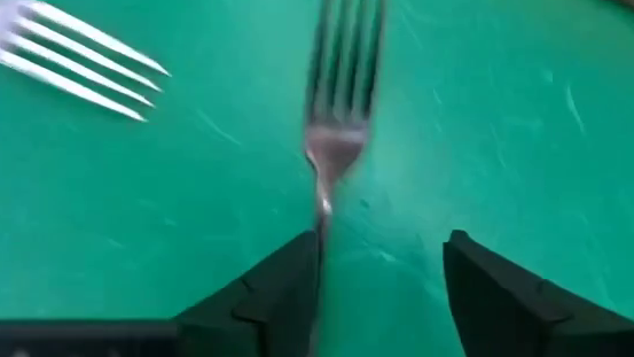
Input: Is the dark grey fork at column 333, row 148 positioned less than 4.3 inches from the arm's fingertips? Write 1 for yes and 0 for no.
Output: 1
